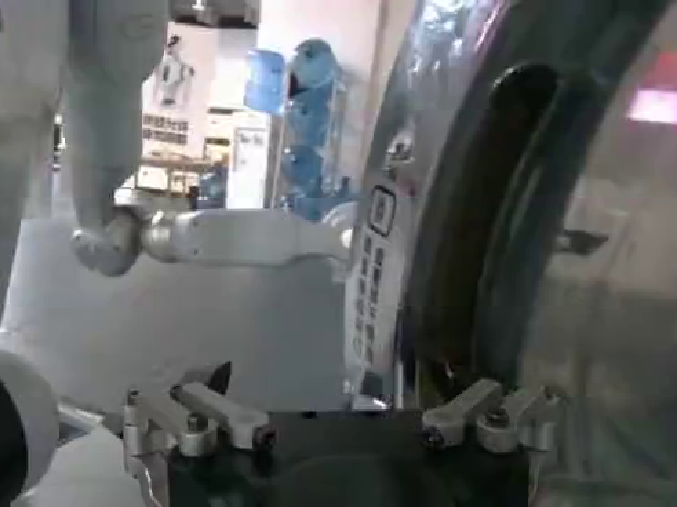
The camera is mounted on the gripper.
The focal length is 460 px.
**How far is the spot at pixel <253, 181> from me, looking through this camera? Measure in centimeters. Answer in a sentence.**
Looking through the camera, the spot at pixel <253, 181> is about 371.9 centimeters away.

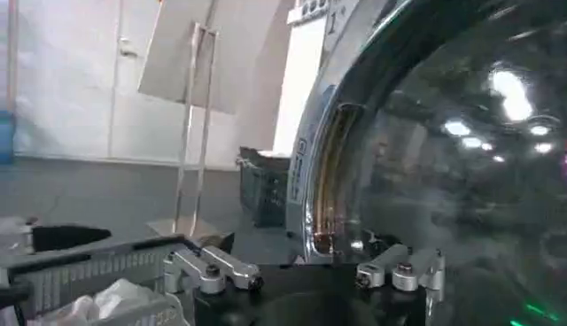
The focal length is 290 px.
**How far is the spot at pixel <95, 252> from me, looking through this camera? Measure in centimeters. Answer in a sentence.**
Looking through the camera, the spot at pixel <95, 252> is about 66.7 centimeters away.

